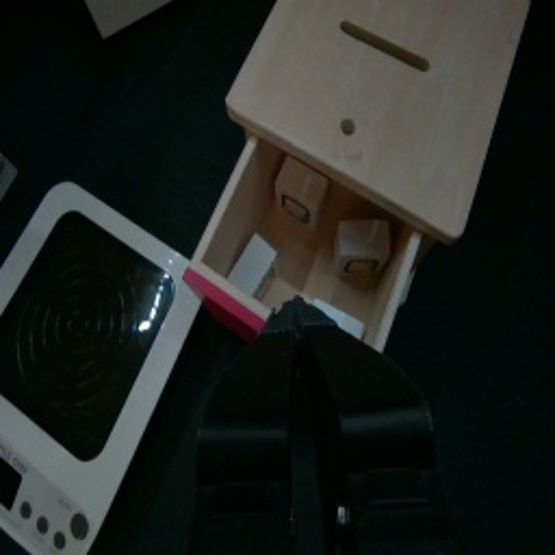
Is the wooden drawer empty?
No, there are several small blocks inside it.
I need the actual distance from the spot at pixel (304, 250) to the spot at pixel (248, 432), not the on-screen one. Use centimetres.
20.8 centimeters
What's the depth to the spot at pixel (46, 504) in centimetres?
21.1 centimeters
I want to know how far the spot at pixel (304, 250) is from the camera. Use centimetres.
27.5 centimeters
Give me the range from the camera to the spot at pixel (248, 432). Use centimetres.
7.2 centimeters
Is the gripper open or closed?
It looks closed.
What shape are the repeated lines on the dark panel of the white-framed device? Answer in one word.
Circles
